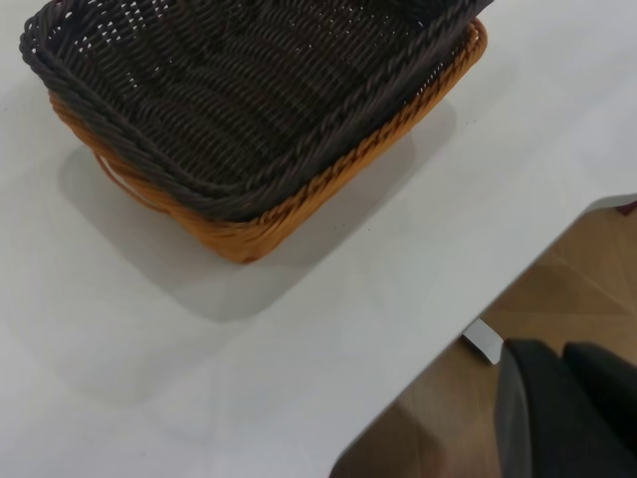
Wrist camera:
The white table bracket at x=485, y=341 has a depth from the camera of one hundred thirty-seven centimetres.
Comparing the black basket at x=240, y=91 and the brown basket at x=269, y=224, the more distant object is the black basket.
Measured from the camera, the spot at x=60, y=172 is forty-seven centimetres away.
Comparing how far the spot at x=266, y=240 and the spot at x=396, y=148 are from the camera, the farther is the spot at x=396, y=148.
The spot at x=273, y=318 has a depth from the camera of forty-three centimetres.
